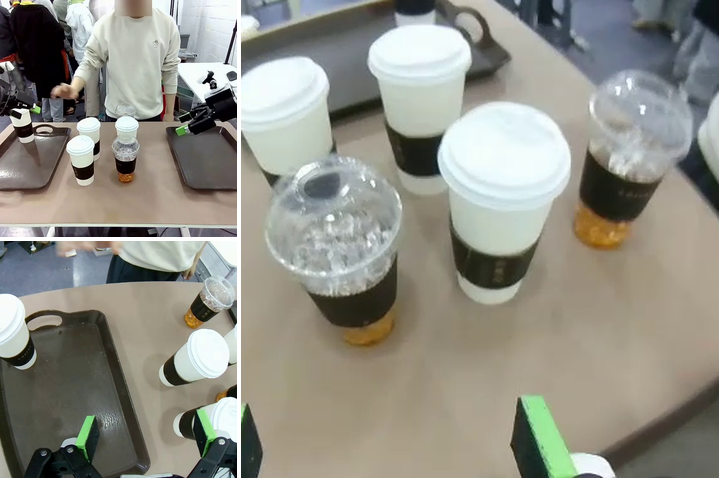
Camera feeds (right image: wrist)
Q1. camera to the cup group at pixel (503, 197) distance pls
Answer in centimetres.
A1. 28.5 cm

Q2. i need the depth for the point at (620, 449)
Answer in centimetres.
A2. 31.9 cm

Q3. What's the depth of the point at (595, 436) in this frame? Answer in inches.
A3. 13.7 in

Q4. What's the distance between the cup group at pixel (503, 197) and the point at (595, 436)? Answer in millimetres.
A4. 215 mm

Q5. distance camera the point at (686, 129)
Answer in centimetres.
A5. 34.6 cm

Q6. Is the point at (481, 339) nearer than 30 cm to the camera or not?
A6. no

